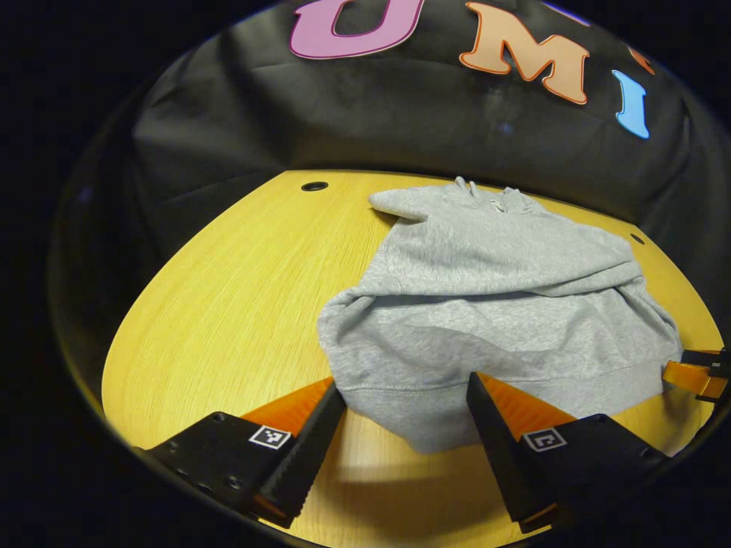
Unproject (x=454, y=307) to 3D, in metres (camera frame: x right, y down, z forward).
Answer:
(0.071, 0.031, 0.186)

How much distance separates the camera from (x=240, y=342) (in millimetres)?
177

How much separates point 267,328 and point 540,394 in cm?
21.5

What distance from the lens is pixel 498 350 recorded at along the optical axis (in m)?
0.143

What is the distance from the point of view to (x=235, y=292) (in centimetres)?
22.4

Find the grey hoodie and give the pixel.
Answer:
(487, 304)

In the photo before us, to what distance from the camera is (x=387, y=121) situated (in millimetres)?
414

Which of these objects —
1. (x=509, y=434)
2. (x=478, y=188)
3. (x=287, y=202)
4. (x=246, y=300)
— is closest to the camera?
(x=509, y=434)

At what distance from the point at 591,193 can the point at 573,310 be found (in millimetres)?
506

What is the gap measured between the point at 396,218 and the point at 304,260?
0.152 meters

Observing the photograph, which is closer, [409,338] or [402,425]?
[402,425]

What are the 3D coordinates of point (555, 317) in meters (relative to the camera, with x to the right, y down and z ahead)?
(0.171, 0.045, 0.170)

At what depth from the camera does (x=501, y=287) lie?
0.621 feet

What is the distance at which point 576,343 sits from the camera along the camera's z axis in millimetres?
139

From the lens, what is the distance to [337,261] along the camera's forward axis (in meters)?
0.261

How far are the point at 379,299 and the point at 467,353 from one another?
8.7 cm

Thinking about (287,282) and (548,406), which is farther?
(287,282)

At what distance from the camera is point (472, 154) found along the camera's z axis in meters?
0.427
